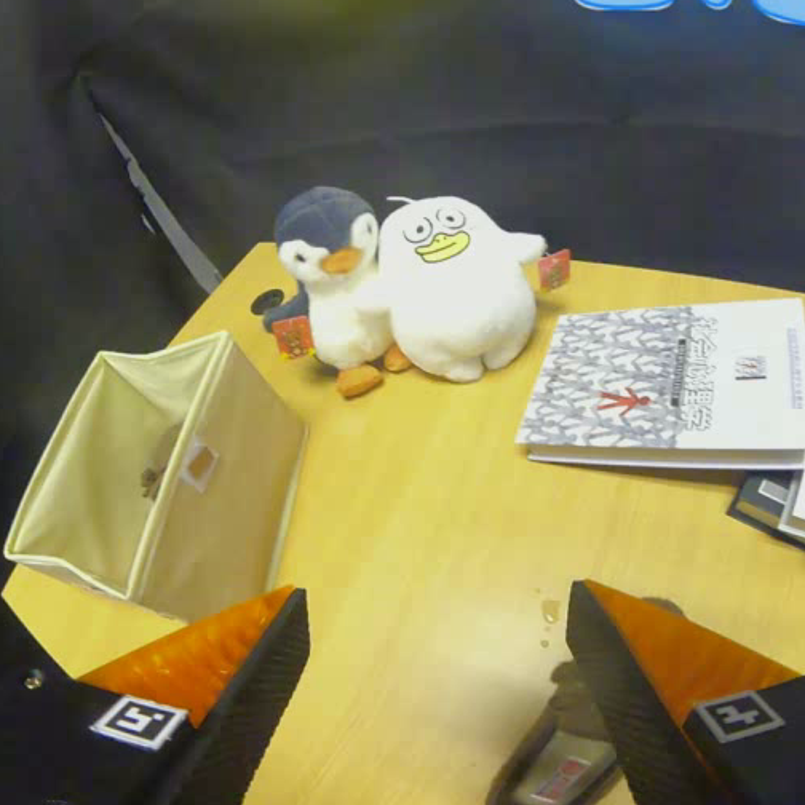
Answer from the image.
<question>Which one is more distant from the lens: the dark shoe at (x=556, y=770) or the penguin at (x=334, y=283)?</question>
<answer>penguin</answer>
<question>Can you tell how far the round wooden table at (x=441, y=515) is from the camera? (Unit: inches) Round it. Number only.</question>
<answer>18</answer>
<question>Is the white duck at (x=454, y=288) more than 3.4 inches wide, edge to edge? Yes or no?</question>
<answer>Yes.</answer>
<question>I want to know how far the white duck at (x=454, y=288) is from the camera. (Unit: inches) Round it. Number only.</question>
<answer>18</answer>
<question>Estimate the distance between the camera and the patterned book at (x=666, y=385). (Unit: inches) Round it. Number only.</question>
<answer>16</answer>
